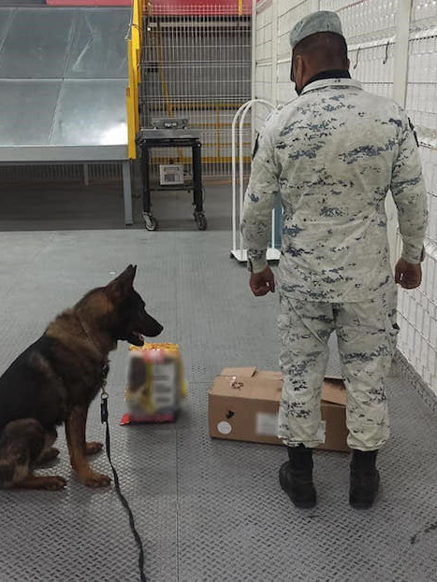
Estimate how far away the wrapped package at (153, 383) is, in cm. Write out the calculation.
Edge pixels: (153, 343), (153, 423)
True span ≈ 33.6 cm
Span in pixels = 423 − 343 = 80 px
Focal length ≈ 690 px
Distance from the camera = focal length × true span ÷ span in pixels = 690 × 33.6 ÷ 80 = 289.8 cm
